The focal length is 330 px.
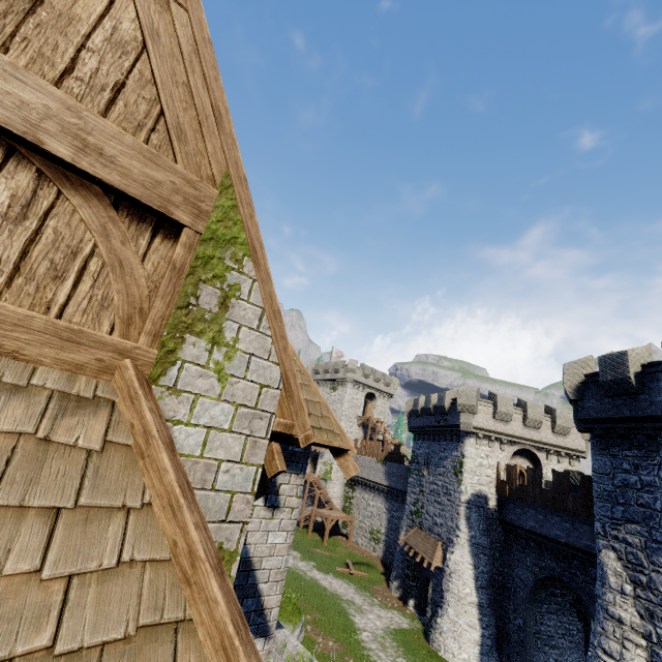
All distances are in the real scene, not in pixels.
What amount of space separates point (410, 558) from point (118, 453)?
34052mm

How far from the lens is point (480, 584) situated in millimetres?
21719

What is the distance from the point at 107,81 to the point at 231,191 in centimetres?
97

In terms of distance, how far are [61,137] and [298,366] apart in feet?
17.3

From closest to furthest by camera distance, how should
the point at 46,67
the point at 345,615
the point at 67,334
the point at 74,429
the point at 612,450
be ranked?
the point at 74,429 → the point at 67,334 → the point at 46,67 → the point at 612,450 → the point at 345,615

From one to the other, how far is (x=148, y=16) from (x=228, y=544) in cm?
369

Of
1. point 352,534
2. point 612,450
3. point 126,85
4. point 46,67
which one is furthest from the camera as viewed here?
point 352,534

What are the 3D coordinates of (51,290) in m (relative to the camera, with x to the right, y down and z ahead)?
(-1.56, -0.23, 1.84)

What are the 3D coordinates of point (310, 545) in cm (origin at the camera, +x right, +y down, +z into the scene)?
(-225, 2393, 3691)

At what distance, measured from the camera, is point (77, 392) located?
1731mm

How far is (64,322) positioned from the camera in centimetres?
179

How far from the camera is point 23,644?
113 cm

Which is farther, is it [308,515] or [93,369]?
[308,515]

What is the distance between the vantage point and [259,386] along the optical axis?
2467mm

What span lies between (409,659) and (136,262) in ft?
89.7

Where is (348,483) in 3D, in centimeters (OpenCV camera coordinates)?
(240, 2148, 4659)

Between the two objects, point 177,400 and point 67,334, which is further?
point 177,400

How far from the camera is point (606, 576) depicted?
13.2 metres

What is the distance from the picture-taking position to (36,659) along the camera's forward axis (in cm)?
115

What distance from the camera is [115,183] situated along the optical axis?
2029 mm

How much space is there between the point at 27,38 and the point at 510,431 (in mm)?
29552

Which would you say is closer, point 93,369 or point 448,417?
point 93,369

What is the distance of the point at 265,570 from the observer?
5.44 m
